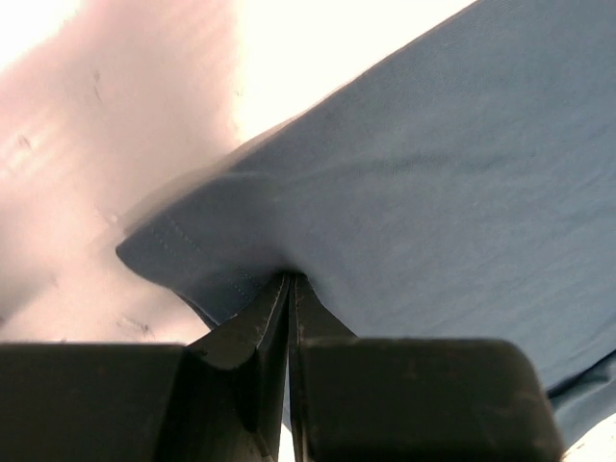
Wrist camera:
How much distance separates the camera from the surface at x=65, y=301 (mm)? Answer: Somewhere near 122 millimetres.
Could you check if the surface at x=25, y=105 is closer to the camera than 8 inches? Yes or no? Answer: Yes
